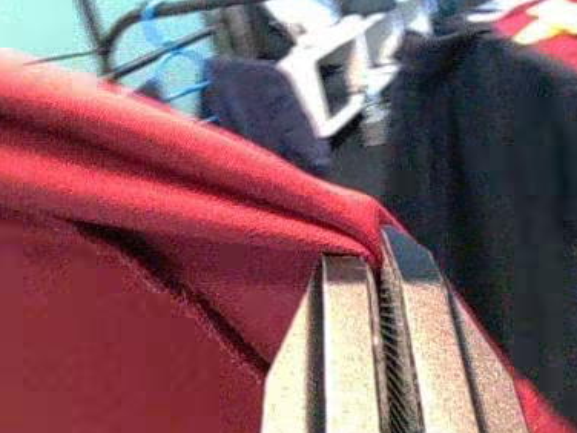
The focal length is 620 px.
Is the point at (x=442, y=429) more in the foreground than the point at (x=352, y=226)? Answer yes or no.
Yes

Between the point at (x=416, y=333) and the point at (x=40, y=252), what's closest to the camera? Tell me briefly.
That would be the point at (x=416, y=333).

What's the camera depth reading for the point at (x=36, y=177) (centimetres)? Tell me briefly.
It's roughly 9.5 cm from the lens.

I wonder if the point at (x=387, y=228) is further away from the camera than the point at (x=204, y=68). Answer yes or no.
No

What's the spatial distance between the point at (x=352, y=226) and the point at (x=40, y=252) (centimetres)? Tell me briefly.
~6.2 cm

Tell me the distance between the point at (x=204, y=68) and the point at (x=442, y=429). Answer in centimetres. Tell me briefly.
About 78.5 cm apart.

